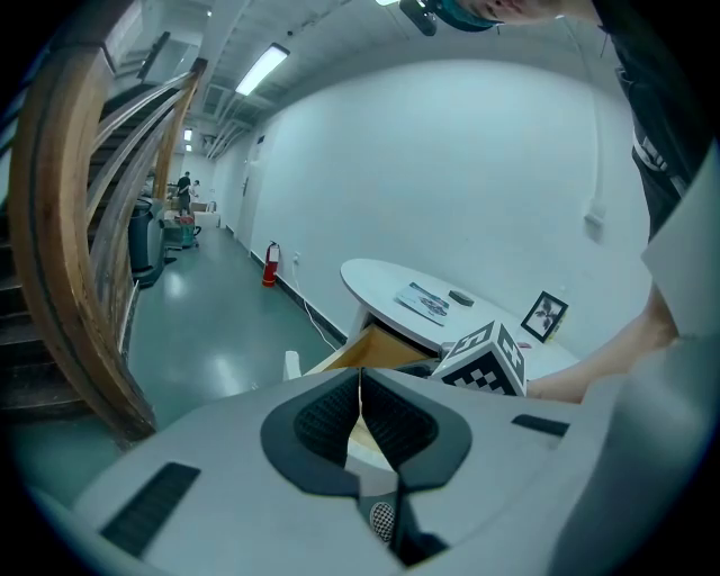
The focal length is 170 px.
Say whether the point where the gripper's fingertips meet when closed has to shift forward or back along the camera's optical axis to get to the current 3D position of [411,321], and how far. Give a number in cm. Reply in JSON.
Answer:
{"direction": "forward", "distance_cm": 17.3}

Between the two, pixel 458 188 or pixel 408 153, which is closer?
pixel 458 188

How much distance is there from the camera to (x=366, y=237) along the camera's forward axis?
41.68 inches

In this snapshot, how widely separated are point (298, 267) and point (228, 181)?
3853mm

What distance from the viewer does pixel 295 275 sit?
5.195 ft

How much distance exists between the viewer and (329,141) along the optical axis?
118.6 cm

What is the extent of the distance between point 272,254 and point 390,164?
130.5cm

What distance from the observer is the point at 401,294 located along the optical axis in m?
0.369

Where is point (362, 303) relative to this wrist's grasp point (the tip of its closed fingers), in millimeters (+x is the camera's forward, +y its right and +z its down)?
(199, 1, -17)

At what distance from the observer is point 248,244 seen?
2.378 meters

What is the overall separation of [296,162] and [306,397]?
6.549 ft

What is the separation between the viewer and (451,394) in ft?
0.203

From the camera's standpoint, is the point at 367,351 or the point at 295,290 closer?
the point at 367,351

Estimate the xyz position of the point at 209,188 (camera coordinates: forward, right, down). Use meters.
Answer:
(3.511, -4.157, -2.674)

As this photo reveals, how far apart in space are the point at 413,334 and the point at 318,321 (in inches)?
49.44

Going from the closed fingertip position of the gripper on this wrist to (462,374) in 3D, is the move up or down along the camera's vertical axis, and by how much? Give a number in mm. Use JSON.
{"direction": "down", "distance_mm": 28}

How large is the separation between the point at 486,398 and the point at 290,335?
4.412ft

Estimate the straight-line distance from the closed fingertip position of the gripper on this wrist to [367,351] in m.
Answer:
0.413

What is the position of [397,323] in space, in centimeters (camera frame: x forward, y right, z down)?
(26.6, 6.4, 6.5)

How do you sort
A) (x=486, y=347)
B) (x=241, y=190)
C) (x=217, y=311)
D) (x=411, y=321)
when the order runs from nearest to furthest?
(x=486, y=347) < (x=411, y=321) < (x=217, y=311) < (x=241, y=190)

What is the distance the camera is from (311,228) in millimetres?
1382

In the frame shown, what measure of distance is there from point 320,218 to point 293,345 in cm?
99.8

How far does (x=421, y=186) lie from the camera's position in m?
0.813

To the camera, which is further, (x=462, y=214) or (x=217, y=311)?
(x=217, y=311)

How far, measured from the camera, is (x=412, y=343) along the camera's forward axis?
1.440ft

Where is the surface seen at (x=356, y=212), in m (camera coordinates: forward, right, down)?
(1.087, -0.011, -0.476)

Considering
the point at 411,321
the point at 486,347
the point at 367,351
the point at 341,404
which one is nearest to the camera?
the point at 341,404
